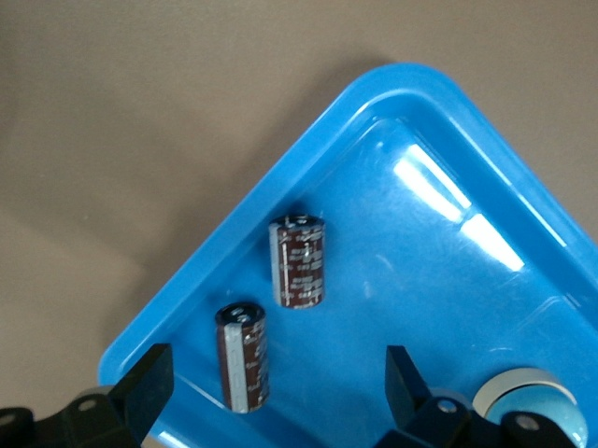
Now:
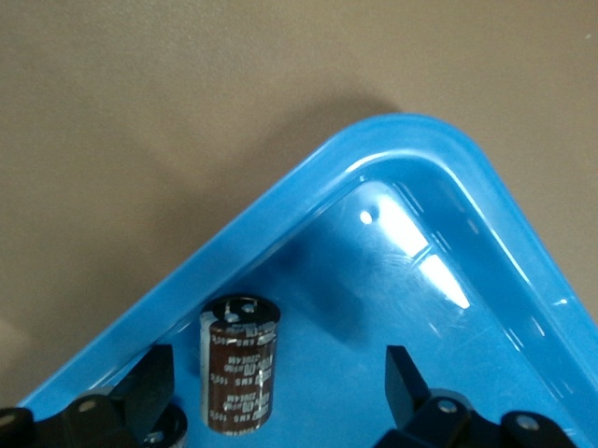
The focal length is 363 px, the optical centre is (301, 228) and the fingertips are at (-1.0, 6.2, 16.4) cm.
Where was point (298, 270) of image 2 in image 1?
[335, 192]
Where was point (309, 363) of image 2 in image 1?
[350, 265]
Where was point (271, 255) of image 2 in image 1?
[314, 183]
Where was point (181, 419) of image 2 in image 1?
[260, 309]
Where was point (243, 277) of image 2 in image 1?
[296, 200]
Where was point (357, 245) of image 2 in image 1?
[378, 170]
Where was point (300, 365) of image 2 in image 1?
[343, 267]
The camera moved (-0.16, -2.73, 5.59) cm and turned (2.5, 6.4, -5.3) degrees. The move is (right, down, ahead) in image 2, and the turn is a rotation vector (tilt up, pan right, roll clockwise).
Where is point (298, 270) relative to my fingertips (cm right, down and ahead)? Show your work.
Match in image 1: (335, 192)
Lens distortion: small
Without the rotation = (335, 192) rotated by (-2.5, -6.4, 5.3) degrees = (297, 209)
Parallax in y = 209 - 270 = -61 px
Pixels from centre = 209 - 228 = -19 px
Depth = (focal length * move down - pixels from centre * move ahead) / parallax = (363 * (-2.73) - (-19) * 5.59) / (-61) = (-990.99 - (-106.21)) / (-61) = -884.78 / (-61) = 14.5 cm
Right of the camera = (x - centre x) * depth / focal length = (298 - 301) * 14.5 / 363 = -0.1 cm
Down from the camera = (y - centre y) * depth / focal length = (270 - 228) * 14.5 / 363 = 1.7 cm
From the fingertips = (right, down, depth) - fingertips = (-0.1, 1.7, 14.5) - (-1.0, 6.2, 16.4) = (0.9, -4.5, -1.9) cm
Between the fingers? no
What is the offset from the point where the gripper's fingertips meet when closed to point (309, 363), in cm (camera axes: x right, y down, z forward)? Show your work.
Match in image 1: (350, 265)
Lens distortion: small
Without the rotation = (350, 265) rotated by (-2.5, -6.4, 5.3) degrees = (305, 283)
Parallax in y = 283 - 363 = -80 px
Pixels from centre = 283 - 228 = 55 px
Depth = (focal length * move down - pixels from centre * move ahead) / parallax = (363 * (-2.73) - 55 * 5.59) / (-80) = (-990.99 - 307.45) / (-80) = -1298.44 / (-80) = 16.2 cm
Right of the camera = (x - centre x) * depth / focal length = (309 - 301) * 16.2 / 363 = 0.4 cm
Down from the camera = (y - centre y) * depth / focal length = (363 - 228) * 16.2 / 363 = 6.0 cm
From the fingertips = (right, down, depth) - fingertips = (0.4, 6.0, 16.2) - (-1.0, 6.2, 16.4) = (1.4, -0.2, -0.2) cm
Between the fingers? yes
